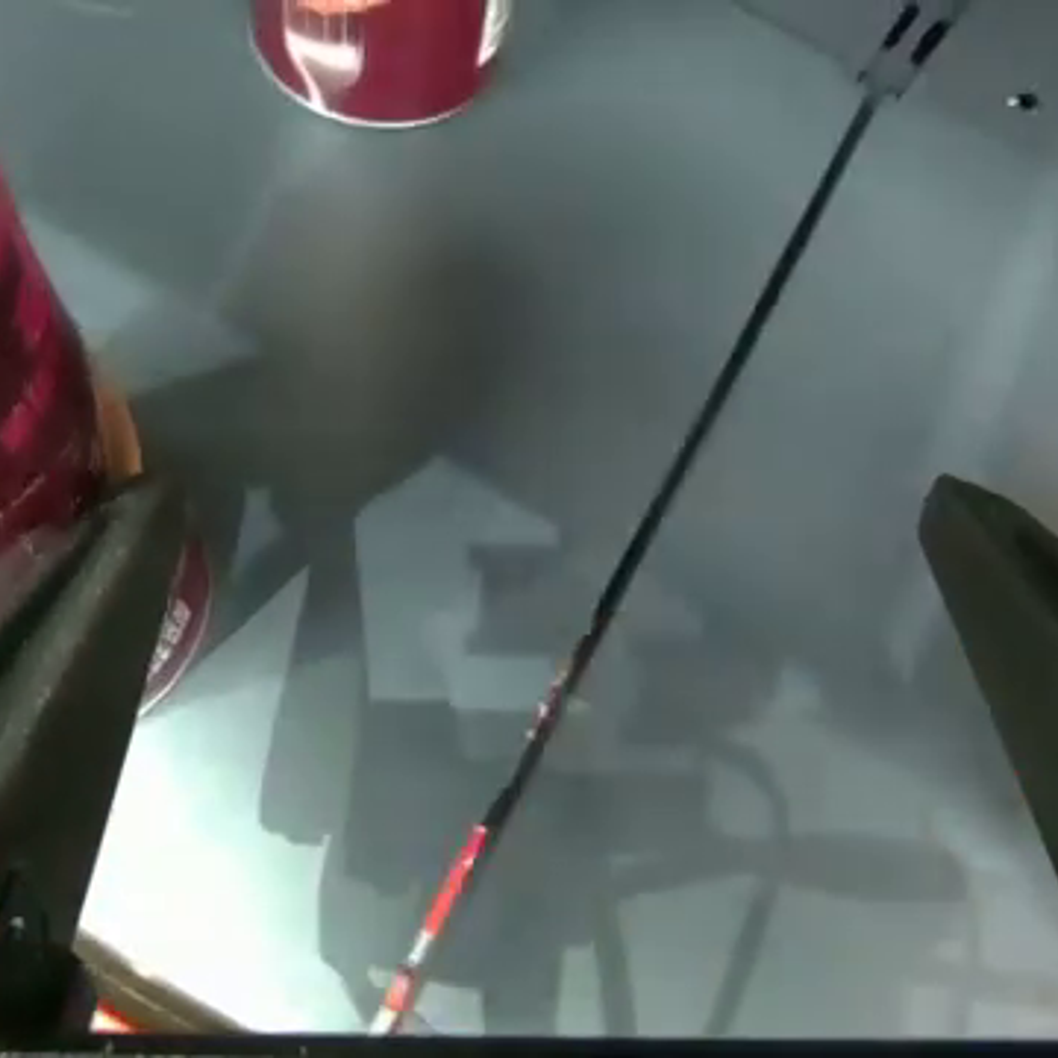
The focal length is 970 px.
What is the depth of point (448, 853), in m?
0.20
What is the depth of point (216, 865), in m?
0.19
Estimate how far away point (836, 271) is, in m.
0.27
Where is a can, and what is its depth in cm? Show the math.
Location: (383, 60)
Opposite edges: (265, 64), (486, 64)
Span in the image = 486 − 265 = 221 px
Physical span ≈ 5.8 cm
Depth = focal length × physical span ÷ span in the image = 970 × 5.8 ÷ 221 = 25.5 cm
